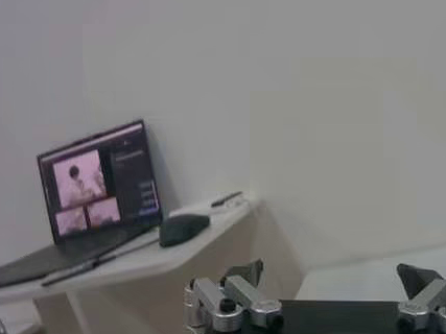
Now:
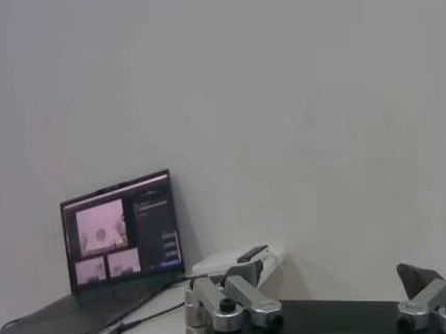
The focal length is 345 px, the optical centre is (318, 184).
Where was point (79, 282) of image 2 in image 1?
[61, 232]
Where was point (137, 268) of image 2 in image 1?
[116, 217]
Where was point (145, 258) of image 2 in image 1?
[124, 207]
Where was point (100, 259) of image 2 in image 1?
[80, 209]
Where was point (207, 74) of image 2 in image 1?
[178, 21]
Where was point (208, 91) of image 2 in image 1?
[179, 38]
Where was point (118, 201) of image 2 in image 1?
[95, 152]
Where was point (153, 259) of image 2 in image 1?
[131, 207]
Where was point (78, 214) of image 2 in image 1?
[56, 166]
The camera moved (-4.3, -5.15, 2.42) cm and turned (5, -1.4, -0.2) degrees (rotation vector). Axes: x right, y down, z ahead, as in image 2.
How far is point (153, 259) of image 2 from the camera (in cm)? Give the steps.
Match in image 1: (131, 207)
Lens distortion: small
Corrected for the turn = (131, 207) rotated by (-5, 1.4, 0.2) degrees = (140, 236)
Disparity in y = 236 - 259 = -23 px
Pixels from centre = 236 - 184 = 52 px
Depth = (focal length · move down - pixels from centre · move ahead) / disparity = (345 · (-5.15) - 52 · 2.42) / (-23) = (-1776.75 - 125.84) / (-23) = -1902.59 / (-23) = 82.7 cm
